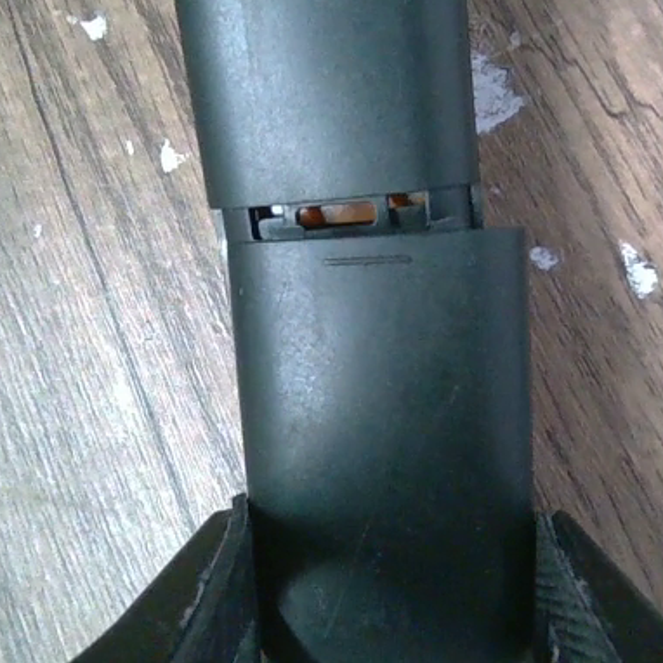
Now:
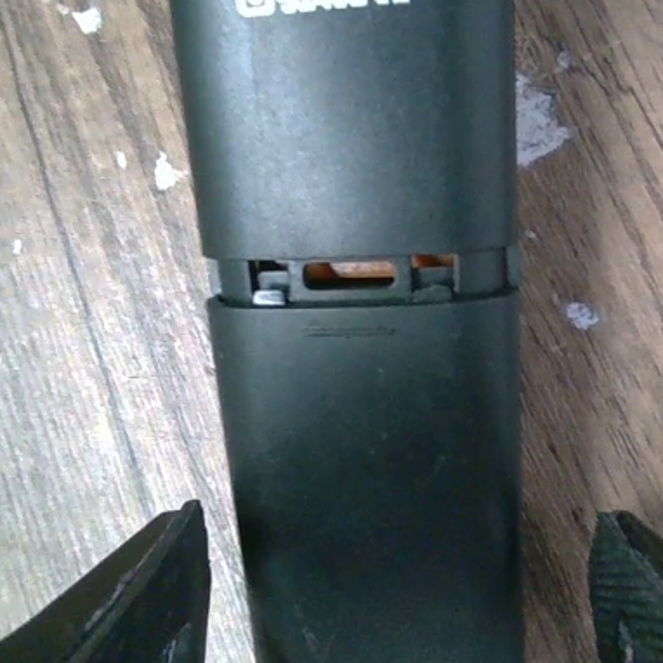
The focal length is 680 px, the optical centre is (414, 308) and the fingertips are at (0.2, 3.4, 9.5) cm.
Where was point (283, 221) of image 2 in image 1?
[277, 170]
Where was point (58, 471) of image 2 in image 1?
[82, 429]
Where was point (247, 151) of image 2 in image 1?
[244, 112]
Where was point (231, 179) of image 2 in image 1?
[232, 137]
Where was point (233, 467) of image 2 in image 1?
[246, 410]
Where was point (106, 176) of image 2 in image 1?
[117, 163]
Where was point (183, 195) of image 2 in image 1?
[185, 175]
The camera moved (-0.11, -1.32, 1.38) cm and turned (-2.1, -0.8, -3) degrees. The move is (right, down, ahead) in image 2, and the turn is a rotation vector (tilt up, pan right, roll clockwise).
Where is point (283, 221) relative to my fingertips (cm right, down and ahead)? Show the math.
In image 1: (277, 170)
Lens distortion: small
Without the rotation = (277, 170) rotated by (2.1, 0.8, 3) degrees = (294, 137)
Shift in y = 137 - 221 = -84 px
Pixels from centre = 137 - 308 = -171 px
Depth = (focal length * move down - pixels from centre * move ahead) / shift = (680 * (-1.32) - (-171) * 1.38) / (-84) = (-897.6 - (-235.98)) / (-84) = -661.62 / (-84) = 7.9 cm
Right of the camera = (x - centre x) * depth / focal length = (283 - 414) * 7.9 / 680 = -1.5 cm
Down from the camera = (y - centre y) * depth / focal length = (221 - 308) * 7.9 / 680 = -1.0 cm
Offset = (right, down, depth) - fingertips = (-1.5, -1.0, 7.9) - (0.2, 3.4, 9.5) = (-1.7, -4.4, -1.6) cm
Would closing now pinch that exact spot? no
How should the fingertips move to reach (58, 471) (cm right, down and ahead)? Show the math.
In image 1: (82, 429)
Lens distortion: small
Without the rotation = (82, 429) rotated by (2.1, 0.8, 3) degrees = (90, 386)
Shift in y = 386 - 471 = -85 px
Pixels from centre = 386 - 308 = 78 px
Depth = (focal length * move down - pixels from centre * move ahead) / shift = (680 * (-1.32) - 78 * 1.38) / (-85) = (-897.6 - 107.64) / (-85) = -1005.24 / (-85) = 11.8 cm
Right of the camera = (x - centre x) * depth / focal length = (58 - 414) * 11.8 / 680 = -6.2 cm
Down from the camera = (y - centre y) * depth / focal length = (471 - 308) * 11.8 / 680 = 2.8 cm
Offset = (right, down, depth) - fingertips = (-6.2, 2.8, 11.8) - (0.2, 3.4, 9.5) = (-6.4, -0.6, 2.3) cm
Would closing now pinch that exact spot? no
